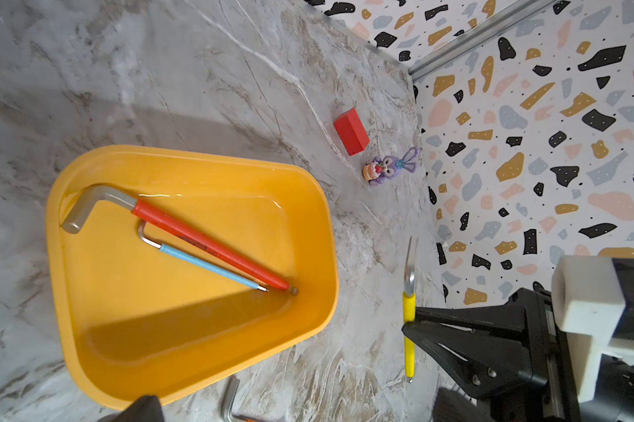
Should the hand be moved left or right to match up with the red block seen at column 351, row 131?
The red block seen at column 351, row 131? right.
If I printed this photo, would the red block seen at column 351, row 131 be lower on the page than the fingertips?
No.
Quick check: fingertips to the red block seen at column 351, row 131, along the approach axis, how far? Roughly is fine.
The red block seen at column 351, row 131 is 40 cm ahead.
